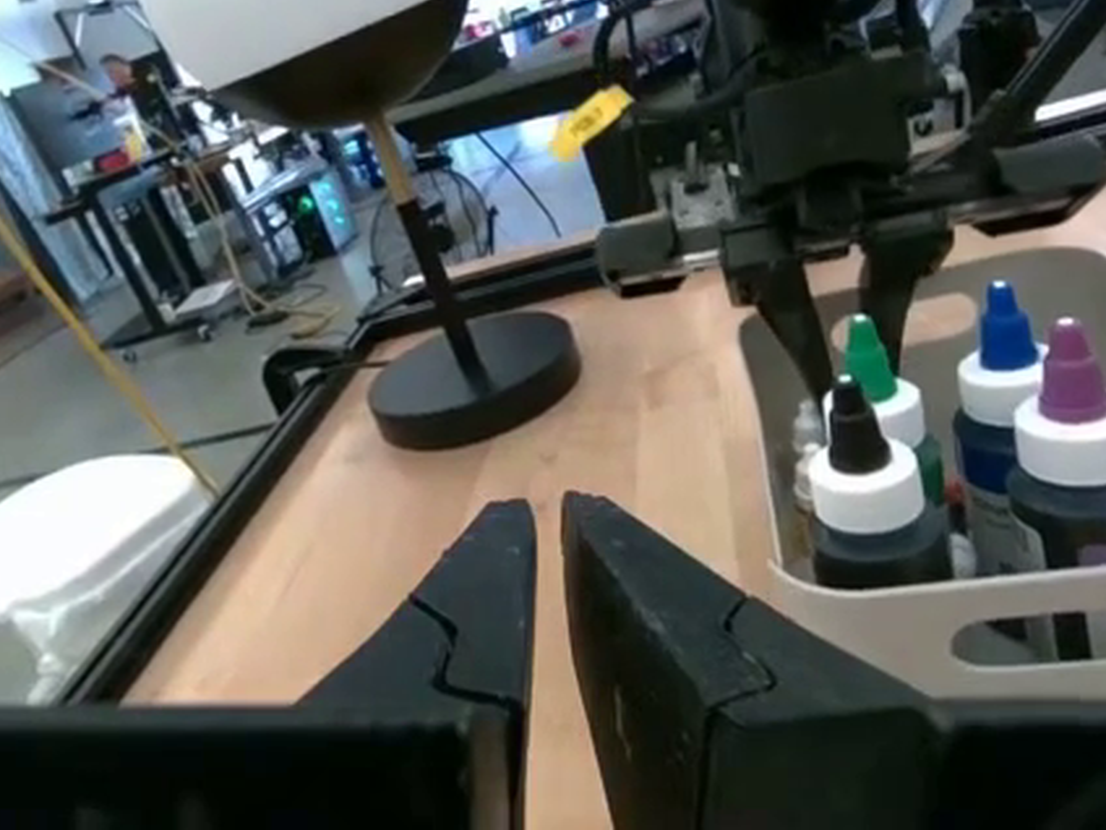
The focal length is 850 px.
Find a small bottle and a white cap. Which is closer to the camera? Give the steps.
Small bottle: pixel (1002, 371), depth ≈ 24.3 cm
White cap: pixel (1094, 452), depth ≈ 20.8 cm
Compare the depths: 20.8 < 24.3
Closer to the camera: white cap
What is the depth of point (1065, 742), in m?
0.036
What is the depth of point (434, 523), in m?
0.480
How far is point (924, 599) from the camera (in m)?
0.204
